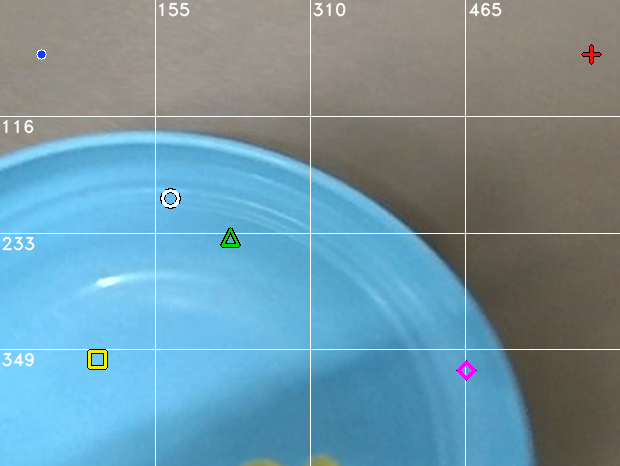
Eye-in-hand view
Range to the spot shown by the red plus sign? 224 millimetres
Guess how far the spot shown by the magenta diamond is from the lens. 220 millimetres
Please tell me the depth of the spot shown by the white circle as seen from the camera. 219 millimetres
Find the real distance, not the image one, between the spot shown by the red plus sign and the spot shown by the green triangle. 110 millimetres
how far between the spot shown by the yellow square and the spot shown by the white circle 50 millimetres
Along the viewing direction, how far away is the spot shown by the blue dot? 222 millimetres
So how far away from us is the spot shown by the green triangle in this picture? 223 millimetres
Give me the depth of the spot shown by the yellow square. 230 millimetres
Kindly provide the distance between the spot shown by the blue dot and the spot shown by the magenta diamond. 140 millimetres
